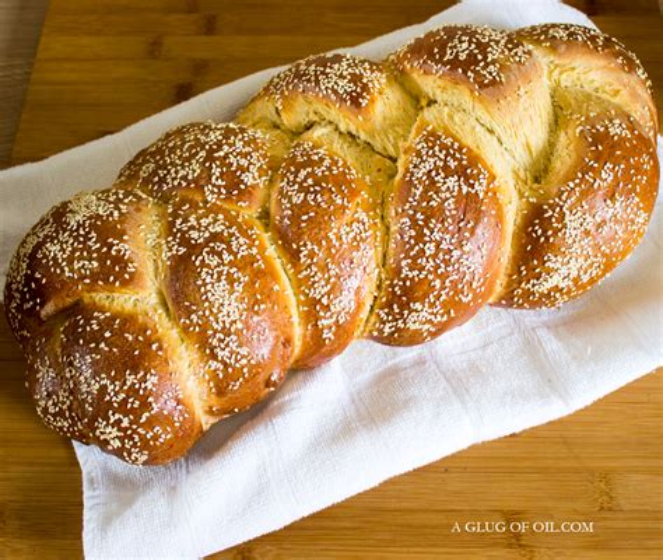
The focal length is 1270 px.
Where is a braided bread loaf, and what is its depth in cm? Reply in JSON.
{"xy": [330, 226], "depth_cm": 64.7}
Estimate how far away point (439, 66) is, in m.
0.69
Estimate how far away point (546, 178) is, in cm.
68.9
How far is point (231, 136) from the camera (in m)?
0.68
